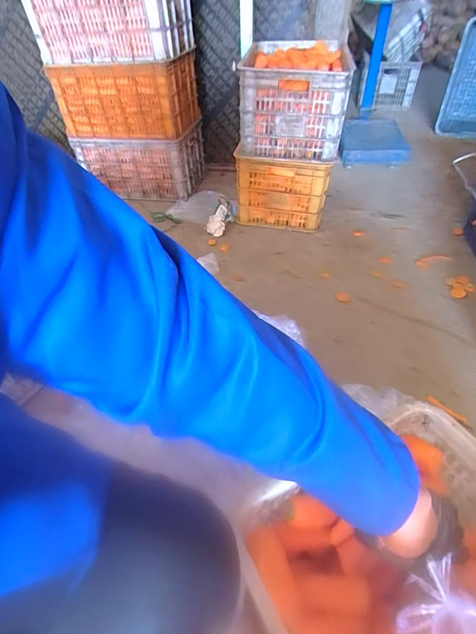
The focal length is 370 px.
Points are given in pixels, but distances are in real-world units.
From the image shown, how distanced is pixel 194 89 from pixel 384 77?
1.287 m

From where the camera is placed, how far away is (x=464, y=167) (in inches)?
48.85

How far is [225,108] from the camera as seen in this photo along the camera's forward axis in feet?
5.770

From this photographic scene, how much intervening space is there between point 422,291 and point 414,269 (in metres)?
0.125

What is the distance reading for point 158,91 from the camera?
1.413 metres

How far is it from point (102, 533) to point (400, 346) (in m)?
0.930

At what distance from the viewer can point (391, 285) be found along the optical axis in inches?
47.06

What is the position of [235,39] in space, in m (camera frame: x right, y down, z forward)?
(-0.010, -1.275, 1.698)

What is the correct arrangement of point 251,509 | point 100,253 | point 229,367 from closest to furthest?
point 100,253 → point 229,367 → point 251,509

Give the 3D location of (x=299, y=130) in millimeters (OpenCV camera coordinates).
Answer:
(203, -616, 1220)

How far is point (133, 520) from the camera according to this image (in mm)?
260

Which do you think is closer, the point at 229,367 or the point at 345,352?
the point at 229,367

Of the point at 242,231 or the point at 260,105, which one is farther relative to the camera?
the point at 242,231

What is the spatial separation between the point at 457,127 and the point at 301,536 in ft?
8.376

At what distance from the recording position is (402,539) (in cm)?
37.0

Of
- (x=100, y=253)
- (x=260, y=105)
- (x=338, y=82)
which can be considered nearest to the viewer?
(x=100, y=253)

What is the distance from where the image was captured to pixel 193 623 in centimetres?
24.0

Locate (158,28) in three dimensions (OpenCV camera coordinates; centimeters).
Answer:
(-29.7, -107.7, 137.9)

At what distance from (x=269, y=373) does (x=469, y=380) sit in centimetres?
87.2

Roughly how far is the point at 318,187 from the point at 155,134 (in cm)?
70.7

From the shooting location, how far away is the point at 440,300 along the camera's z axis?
1142 mm

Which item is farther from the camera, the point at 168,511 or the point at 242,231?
the point at 242,231

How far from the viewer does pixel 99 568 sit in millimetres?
247
